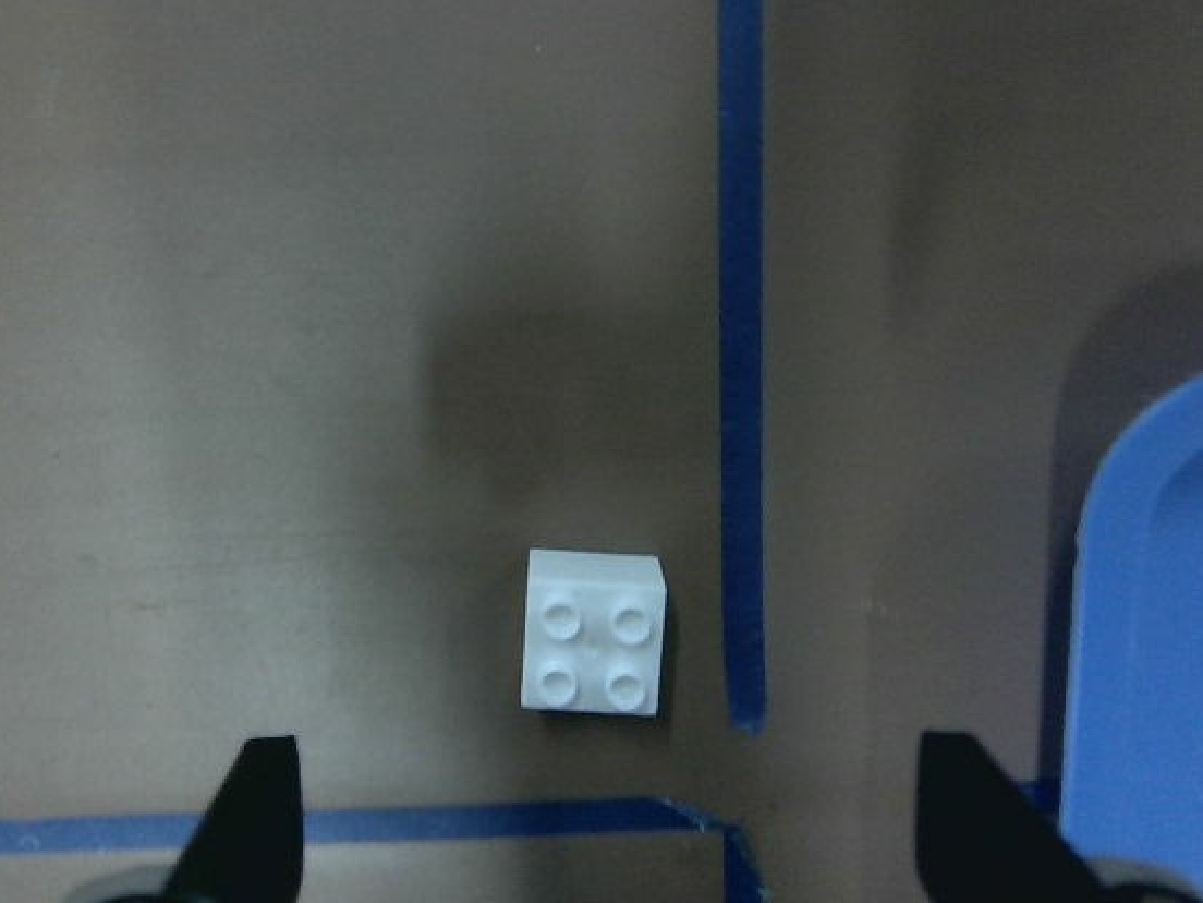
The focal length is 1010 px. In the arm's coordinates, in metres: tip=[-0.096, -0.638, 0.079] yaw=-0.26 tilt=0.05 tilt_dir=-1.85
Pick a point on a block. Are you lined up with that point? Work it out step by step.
Block: at (596, 607)
Where the gripper would land: (589, 566)
Error right in the image ≈ 0.002 m
Error up in the image ≈ -0.010 m
Image right, in the arm's axes = (cos(yaw), sin(yaw)) = (cos(-0.26), sin(-0.26)) = (0.966, -0.257)
Image up, in the arm's axes = (-sin(yaw), cos(yaw)) = (0.257, 0.966)
Move = error right × image right + error up × image up = 0.002 × (0.966, -0.257) + (-0.010) × (0.257, 0.966) = (-0.001, -0.010) m
Target = tip + move = (-0.096, -0.638) + (-0.001, -0.010) = (-0.097, -0.648) m
Length of the move = √((-0.001)² + (-0.010)²) = 0.010 m
Lined up (within 0.02 m)? 0.010 < 0.02, so yes
